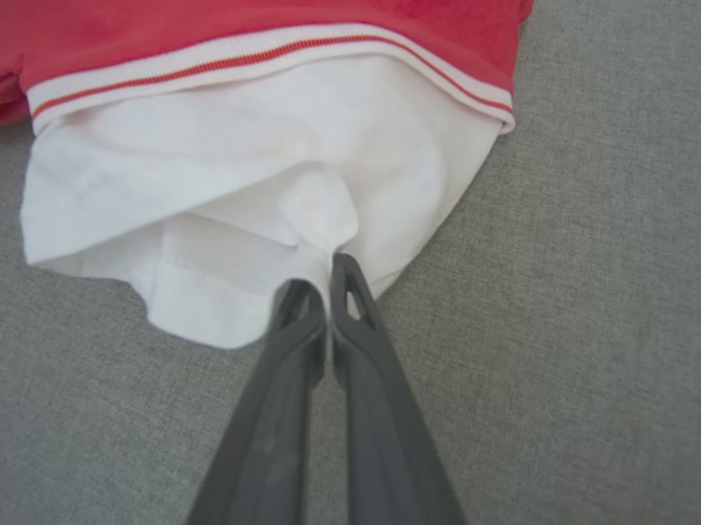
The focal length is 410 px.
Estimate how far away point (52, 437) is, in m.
0.13
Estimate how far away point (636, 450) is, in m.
0.10
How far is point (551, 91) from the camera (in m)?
0.15
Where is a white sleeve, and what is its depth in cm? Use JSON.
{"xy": [242, 166], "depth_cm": 10.3}
